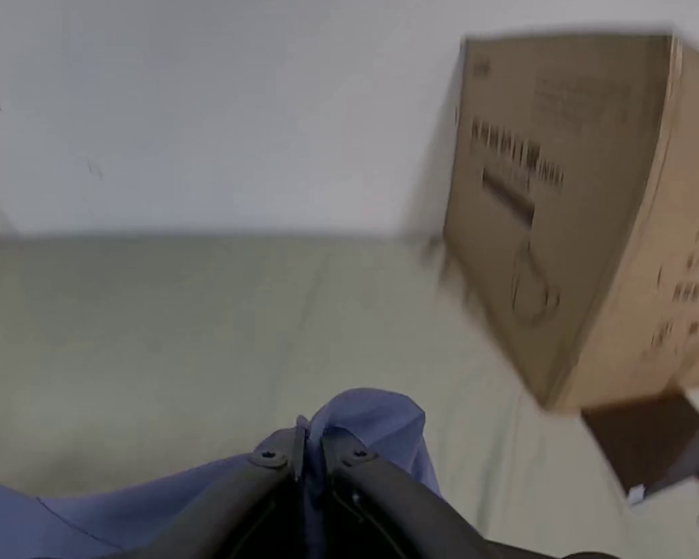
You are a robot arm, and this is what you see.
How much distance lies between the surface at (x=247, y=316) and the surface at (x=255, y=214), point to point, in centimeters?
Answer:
Looks like 38.6 centimeters.
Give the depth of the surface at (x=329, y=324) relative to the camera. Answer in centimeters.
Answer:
The depth is 63.3 centimeters.
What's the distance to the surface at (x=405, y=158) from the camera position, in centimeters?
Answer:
The depth is 89.9 centimeters.
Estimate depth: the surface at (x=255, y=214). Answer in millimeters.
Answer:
That's 937 millimeters.
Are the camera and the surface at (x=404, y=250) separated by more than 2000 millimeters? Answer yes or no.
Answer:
no
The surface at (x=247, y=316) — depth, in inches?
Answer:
It's roughly 24.9 inches from the lens.
